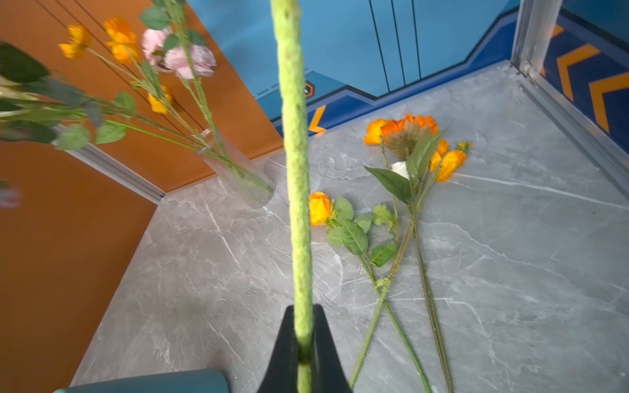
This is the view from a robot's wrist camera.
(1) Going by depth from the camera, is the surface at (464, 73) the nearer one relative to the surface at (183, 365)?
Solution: no
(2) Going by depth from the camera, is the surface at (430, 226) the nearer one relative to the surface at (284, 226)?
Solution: yes
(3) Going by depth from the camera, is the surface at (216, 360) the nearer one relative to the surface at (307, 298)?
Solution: no
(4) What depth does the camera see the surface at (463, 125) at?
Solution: From the viewpoint of this photo, the surface at (463, 125) is 16.8 in away.
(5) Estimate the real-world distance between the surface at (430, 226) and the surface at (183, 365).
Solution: A straight line from the surface at (430, 226) to the surface at (183, 365) would be 20.6 in long.
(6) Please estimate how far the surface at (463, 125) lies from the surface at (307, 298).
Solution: Measured point to point, the surface at (463, 125) and the surface at (307, 298) are 19.3 in apart.
